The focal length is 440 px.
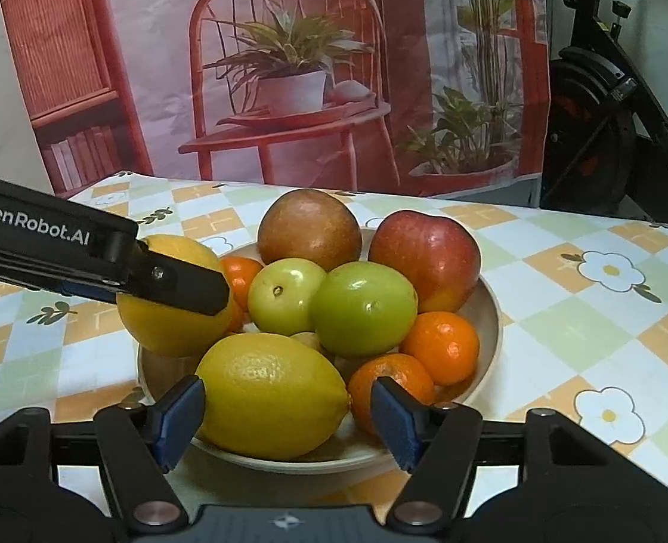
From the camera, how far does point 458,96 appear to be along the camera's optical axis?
982 millimetres

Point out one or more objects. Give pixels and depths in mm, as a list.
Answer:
- shallow wooden bowl [489,309]: 227 mm
- red apple [427,251]: 221 mm
- checked table [648,335]: 224 mm
- brownish-red round fruit [309,231]: 259 mm

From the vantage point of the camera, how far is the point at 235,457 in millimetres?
158

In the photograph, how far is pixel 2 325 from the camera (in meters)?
0.294

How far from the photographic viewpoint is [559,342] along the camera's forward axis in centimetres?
23.3

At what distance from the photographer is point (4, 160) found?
0.914 meters

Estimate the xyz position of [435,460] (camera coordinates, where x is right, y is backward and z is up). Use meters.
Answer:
(0.019, -0.073, -0.033)

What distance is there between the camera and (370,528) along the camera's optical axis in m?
0.054

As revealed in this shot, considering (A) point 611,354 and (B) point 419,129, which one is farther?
(B) point 419,129

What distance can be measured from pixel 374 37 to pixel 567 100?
61.7 cm

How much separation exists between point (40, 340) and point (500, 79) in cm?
109.9

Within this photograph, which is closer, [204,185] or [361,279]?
[361,279]

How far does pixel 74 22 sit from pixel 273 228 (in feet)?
2.276

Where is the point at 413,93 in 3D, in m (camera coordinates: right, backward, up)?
(0.186, -0.941, 0.398)

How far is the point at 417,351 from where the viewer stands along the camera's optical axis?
20.0cm

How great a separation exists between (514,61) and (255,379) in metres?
1.114

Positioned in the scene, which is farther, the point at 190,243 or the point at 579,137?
the point at 579,137

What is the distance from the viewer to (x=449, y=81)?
3.128 feet
